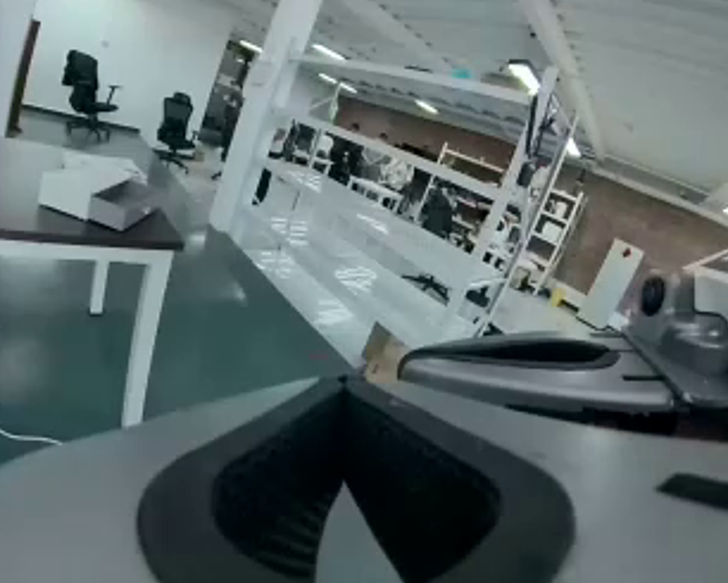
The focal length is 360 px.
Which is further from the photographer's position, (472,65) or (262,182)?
(472,65)

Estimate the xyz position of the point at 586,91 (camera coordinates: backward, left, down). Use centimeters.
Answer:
(-322.7, -253.7, -207.0)

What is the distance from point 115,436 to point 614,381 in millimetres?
151

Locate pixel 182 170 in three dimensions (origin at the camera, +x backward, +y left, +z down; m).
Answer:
(-4.252, 2.469, -1.566)

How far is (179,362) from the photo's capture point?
1492mm

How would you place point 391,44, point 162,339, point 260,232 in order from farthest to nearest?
point 391,44 > point 260,232 > point 162,339

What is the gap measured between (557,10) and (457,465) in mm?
3202

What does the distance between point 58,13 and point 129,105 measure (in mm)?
1732

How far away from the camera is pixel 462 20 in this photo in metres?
2.75

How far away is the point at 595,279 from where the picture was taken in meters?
5.36

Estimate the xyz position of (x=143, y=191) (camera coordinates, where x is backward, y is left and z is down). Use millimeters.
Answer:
(-921, 658, -275)

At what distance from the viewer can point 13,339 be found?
43.78 inches

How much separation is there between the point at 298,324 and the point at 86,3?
5.21 meters

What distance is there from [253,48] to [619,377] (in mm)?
6462

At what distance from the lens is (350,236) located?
2685 millimetres

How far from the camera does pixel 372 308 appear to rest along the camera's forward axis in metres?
2.20

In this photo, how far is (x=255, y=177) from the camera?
2.75 metres

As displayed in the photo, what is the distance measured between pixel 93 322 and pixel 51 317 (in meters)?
0.20

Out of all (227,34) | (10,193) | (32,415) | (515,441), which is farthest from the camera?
(227,34)

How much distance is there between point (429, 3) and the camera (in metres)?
2.67

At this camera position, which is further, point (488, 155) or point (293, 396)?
point (488, 155)

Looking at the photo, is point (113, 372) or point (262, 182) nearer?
point (113, 372)

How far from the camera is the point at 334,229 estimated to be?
2.74 m
